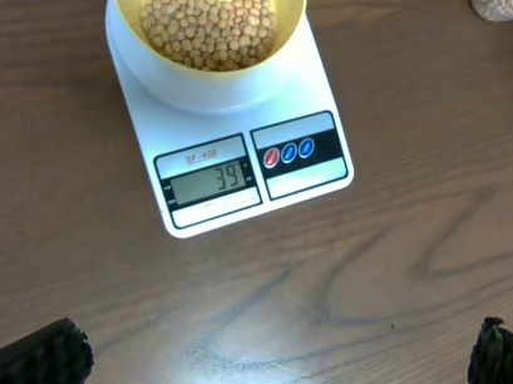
For alignment with the scale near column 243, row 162, is a rightward move of the end effector required? Yes or no?
No
How far left/right must the TCP travel to sit in line with the display (centimetres)? A rough figure will do.
left by 5
Ignoring left-right and up-down, how far ahead of the fingers along the approach axis is the display (centimetres)? A rough figure will do. Digits only.
21
